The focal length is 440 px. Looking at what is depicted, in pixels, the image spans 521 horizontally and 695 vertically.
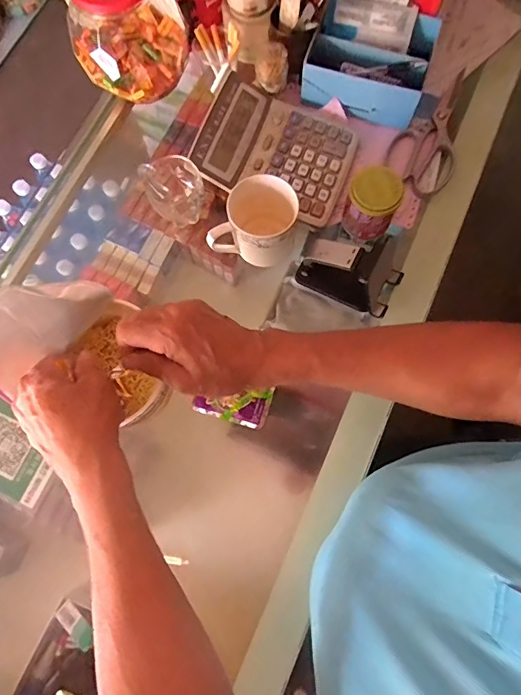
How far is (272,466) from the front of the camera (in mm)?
725

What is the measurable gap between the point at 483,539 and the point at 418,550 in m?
0.053

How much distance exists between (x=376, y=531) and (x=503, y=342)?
187 millimetres

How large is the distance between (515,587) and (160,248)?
696 millimetres

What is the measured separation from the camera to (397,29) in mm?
562

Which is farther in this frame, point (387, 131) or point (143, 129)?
point (143, 129)

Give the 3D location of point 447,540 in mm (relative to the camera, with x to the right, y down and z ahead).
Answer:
(114, 118, 271)

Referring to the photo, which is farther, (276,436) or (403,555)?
(276,436)

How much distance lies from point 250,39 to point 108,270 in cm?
41.3

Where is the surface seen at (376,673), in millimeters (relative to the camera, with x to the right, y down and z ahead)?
(65, 182, 249)

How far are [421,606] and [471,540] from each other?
0.047 meters

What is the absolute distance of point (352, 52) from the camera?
0.572m

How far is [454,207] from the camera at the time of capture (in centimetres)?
60.8

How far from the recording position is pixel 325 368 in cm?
39.2

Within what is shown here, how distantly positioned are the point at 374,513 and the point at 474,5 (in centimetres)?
66.9

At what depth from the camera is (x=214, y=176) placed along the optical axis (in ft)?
1.851

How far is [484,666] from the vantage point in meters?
0.201

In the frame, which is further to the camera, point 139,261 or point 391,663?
point 139,261

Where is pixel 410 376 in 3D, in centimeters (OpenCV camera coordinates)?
(13.1, 2.5, 38.5)

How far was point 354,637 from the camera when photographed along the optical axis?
0.289m

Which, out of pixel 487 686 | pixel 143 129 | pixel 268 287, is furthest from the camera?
pixel 143 129

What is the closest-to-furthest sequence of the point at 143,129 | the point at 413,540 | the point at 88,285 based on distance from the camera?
the point at 413,540 → the point at 88,285 → the point at 143,129

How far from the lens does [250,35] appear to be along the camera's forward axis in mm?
600
